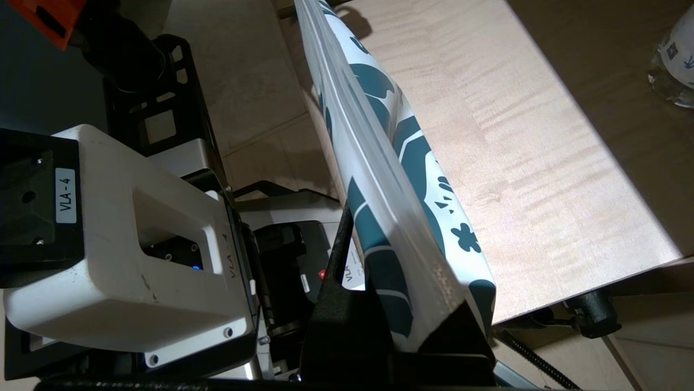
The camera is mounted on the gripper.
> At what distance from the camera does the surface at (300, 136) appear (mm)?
1228 mm
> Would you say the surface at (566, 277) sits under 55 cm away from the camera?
Yes
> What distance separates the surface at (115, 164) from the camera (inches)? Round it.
11 in
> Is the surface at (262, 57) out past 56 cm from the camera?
Yes
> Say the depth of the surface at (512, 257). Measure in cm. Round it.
26 cm
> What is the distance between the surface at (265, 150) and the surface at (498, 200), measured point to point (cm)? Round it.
107 cm
